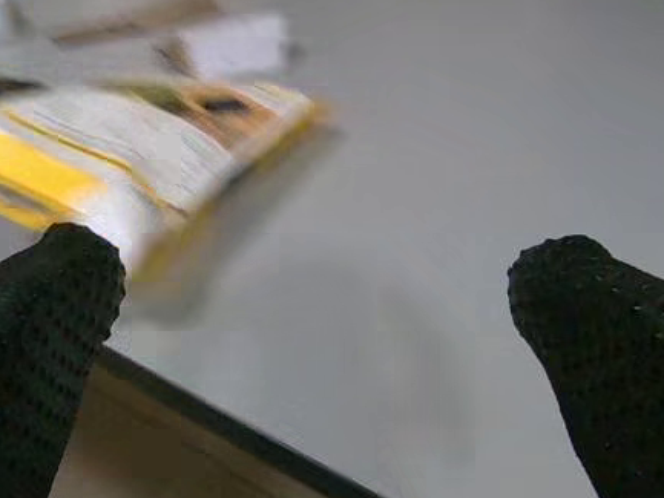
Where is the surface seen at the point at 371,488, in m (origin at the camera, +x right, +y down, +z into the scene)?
(0.011, 0.068, 0.184)

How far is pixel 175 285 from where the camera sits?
0.251 m

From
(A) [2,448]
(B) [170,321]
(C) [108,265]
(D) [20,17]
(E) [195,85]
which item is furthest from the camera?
(D) [20,17]

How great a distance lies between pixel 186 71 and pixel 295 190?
0.609ft

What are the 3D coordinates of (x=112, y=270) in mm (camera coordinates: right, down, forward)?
(-35, 3, 98)

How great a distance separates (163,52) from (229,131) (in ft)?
0.719

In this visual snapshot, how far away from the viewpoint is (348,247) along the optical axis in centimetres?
27.1

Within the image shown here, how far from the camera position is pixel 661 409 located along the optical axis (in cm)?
7.3

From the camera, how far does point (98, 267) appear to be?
0.304ft

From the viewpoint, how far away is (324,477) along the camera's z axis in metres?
0.193

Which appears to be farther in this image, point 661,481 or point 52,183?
point 52,183

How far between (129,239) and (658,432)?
0.194m

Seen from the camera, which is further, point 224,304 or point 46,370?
point 224,304

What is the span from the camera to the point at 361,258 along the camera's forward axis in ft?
0.869

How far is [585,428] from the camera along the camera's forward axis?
0.090 meters

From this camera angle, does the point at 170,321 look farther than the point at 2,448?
Yes

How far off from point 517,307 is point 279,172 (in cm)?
23.3

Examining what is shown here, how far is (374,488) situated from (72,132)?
0.191 meters

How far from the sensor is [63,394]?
80 mm

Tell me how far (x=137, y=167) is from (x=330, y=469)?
0.144m

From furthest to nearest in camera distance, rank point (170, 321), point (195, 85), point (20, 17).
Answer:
1. point (20, 17)
2. point (195, 85)
3. point (170, 321)

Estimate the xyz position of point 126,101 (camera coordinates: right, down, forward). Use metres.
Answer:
(-0.101, -0.073, 0.294)

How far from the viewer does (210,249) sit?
0.271 meters
